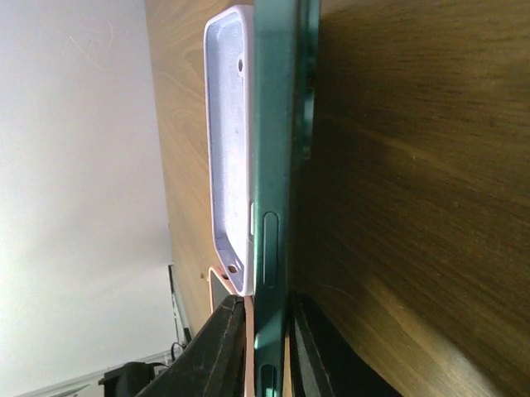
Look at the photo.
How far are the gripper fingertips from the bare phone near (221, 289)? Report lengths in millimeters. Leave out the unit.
159
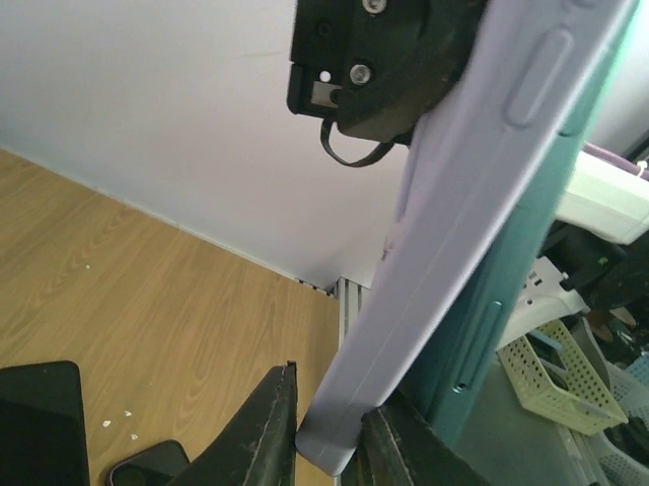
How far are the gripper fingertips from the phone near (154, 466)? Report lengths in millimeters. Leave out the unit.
389
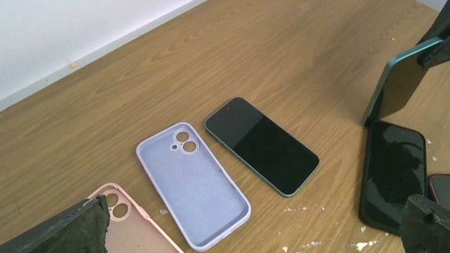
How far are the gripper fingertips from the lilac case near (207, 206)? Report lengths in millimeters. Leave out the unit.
268
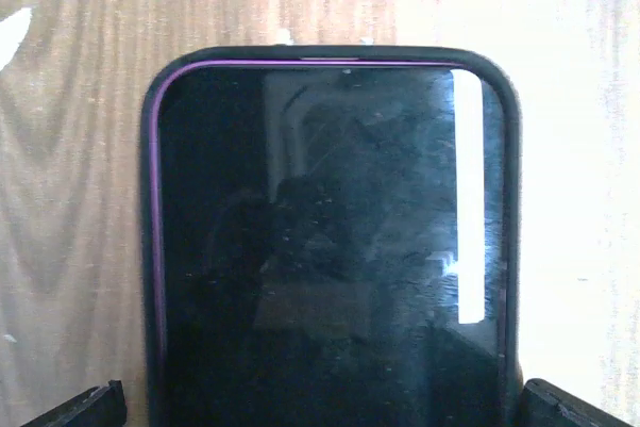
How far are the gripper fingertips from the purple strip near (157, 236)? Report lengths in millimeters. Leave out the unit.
52
